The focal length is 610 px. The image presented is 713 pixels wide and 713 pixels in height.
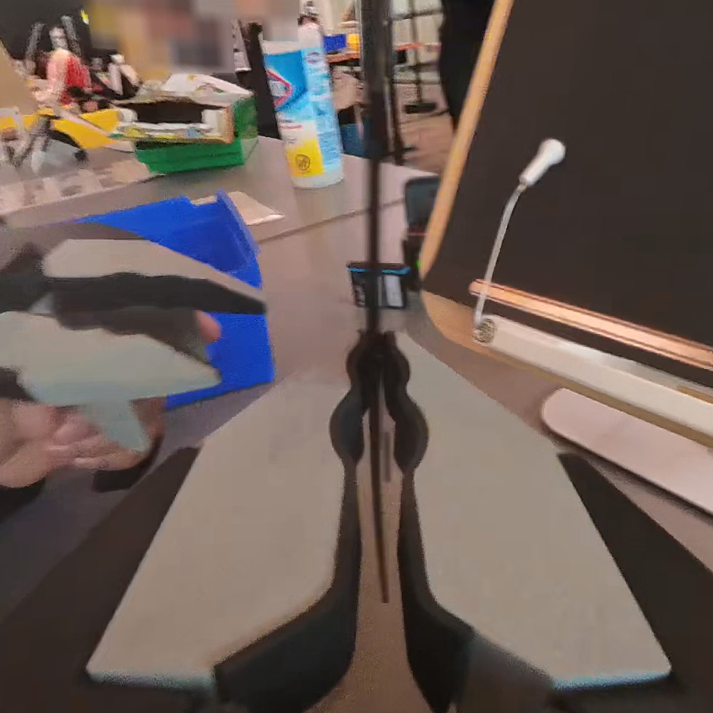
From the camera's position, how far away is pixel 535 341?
0.264 metres

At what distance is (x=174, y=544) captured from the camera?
7.8 centimetres

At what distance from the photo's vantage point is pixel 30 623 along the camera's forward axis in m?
0.069

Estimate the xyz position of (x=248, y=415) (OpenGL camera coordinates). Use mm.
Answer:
(-18, -11, -103)

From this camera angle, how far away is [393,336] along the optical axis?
13.1 centimetres

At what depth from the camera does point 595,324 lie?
261 mm

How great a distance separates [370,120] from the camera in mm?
112

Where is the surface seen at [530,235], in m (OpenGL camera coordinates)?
(0.085, 0.056, -0.294)

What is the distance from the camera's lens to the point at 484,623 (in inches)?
2.62

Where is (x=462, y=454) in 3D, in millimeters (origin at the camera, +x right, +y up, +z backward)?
(17, -16, -93)

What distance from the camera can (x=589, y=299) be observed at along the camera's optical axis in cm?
26.7

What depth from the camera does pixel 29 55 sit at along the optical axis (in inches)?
179.06
